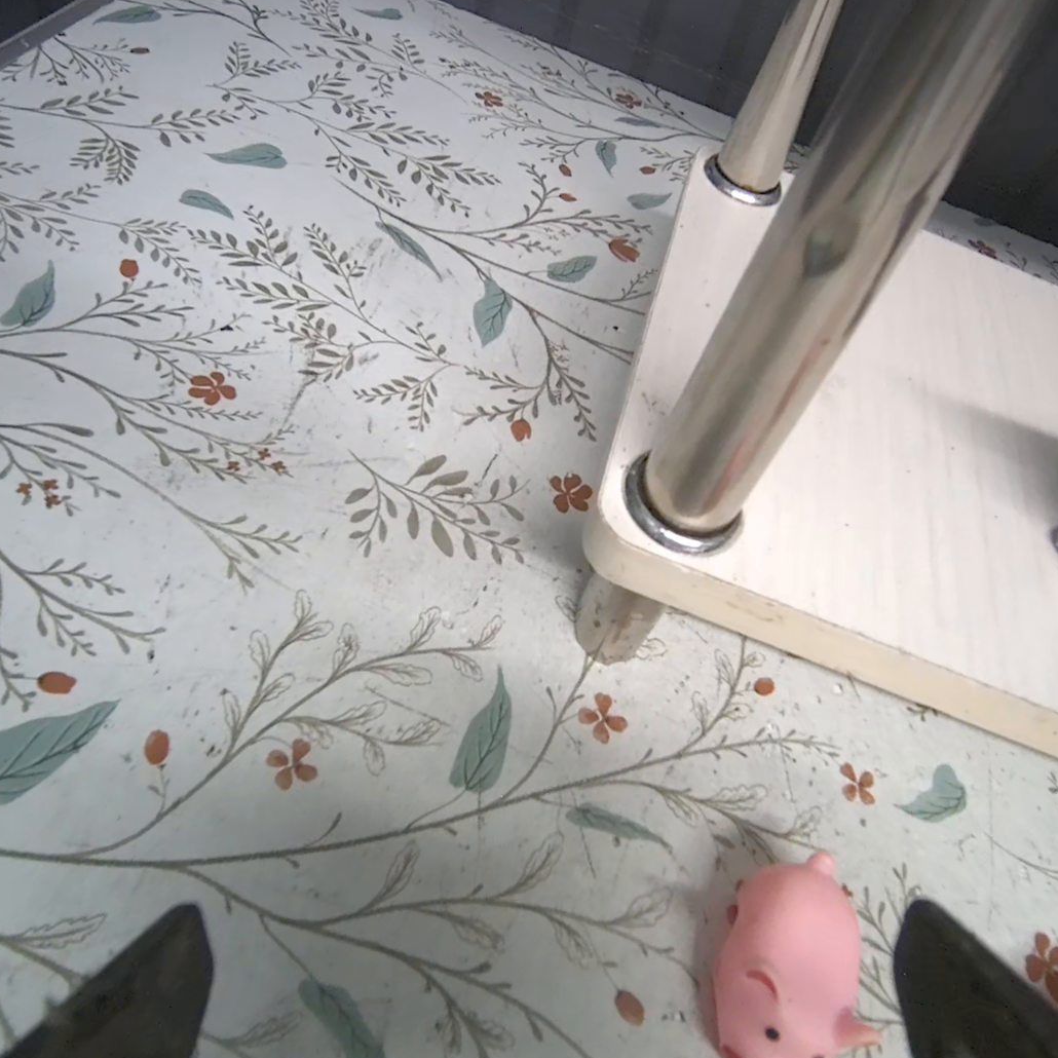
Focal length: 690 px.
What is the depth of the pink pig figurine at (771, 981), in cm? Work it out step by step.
Actual size ≈ 3.5 cm
Edges: (714, 993), (859, 964)
Size in the image = sqrt((859 - 714)^2 + (993 - 964)^2) = 148 px
Depth = focal length * actual size / size in the image = 690 * 3.5 / 148 = 16.3 cm
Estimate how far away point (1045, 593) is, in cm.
18.5
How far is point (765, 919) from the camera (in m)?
0.166
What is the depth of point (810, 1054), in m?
0.152
